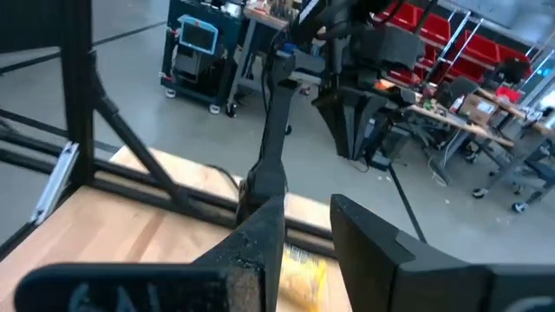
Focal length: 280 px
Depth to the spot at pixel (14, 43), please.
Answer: 226.6 cm.
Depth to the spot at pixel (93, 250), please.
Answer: 48.7 cm.
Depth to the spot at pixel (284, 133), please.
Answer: 58.7 cm.
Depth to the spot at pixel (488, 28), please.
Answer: 394.5 cm.
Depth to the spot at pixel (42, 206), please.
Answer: 50.0 cm.
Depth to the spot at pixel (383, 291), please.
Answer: 6.3 cm.
